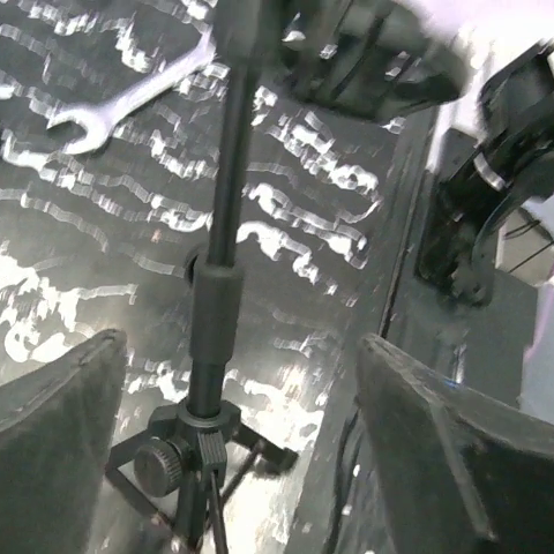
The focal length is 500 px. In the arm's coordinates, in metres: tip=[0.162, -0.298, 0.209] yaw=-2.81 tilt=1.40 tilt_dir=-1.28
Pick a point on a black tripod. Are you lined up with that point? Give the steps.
Black tripod: at (174, 453)
Where the gripper would land, going straight down: (193, 417)
Gap right in the image ≈ -0.006 m
Gap up in the image ≈ -0.016 m
Image right, in the arm's axes = (cos(yaw), sin(yaw)) = (cos(-2.81), sin(-2.81)) = (-0.946, -0.326)
Image up, in the arm's axes = (-sin(yaw), cos(yaw)) = (0.326, -0.946)
Move = gap right × image right + gap up × image up = -0.006 × (-0.946, -0.326) + (-0.016) × (0.326, -0.946) = (0.000, 0.017) m
Goal = tip + move = (0.162, -0.298) + (0.000, 0.017) = (0.162, -0.281) m
Distance to move = √(0.000² + 0.017²) = 0.017 m
Lined up (within 0.02 m)? 0.017 < 0.02, so yes
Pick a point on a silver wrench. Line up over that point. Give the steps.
Silver wrench: at (97, 118)
Where the gripper would land, going straight down: (193, 417)
Gap right in the image ≈ -0.083 m
Gap up in the image ≈ 0.266 m
Image right, in the arm's axes = (cos(yaw), sin(yaw)) = (cos(-2.81), sin(-2.81)) = (-0.946, -0.326)
Image up, in the arm's axes = (-sin(yaw), cos(yaw)) = (0.326, -0.946)
Move = gap right × image right + gap up × image up = -0.083 × (-0.946, -0.326) + 0.266 × (0.326, -0.946) = (0.165, -0.225) m
Goal = tip + move = (0.162, -0.298) + (0.165, -0.225) = (0.327, -0.523) m
Distance to move = √(0.165² + (-0.225)²) = 0.279 m
Lined up already (within 0.02 m)? 0.279 ≥ 0.02, so no
